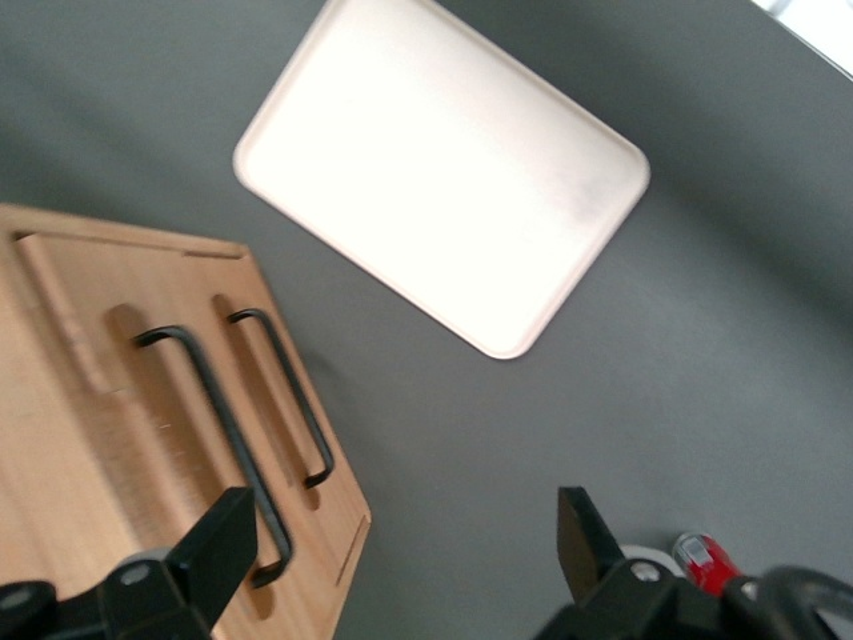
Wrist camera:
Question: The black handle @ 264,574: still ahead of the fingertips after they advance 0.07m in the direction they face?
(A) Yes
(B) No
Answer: A

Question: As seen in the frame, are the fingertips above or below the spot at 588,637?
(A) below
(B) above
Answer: B

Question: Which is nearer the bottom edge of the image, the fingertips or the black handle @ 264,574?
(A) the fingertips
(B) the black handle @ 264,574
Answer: B

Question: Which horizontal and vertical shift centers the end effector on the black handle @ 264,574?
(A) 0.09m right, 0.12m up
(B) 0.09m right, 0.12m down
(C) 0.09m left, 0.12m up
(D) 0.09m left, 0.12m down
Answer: D

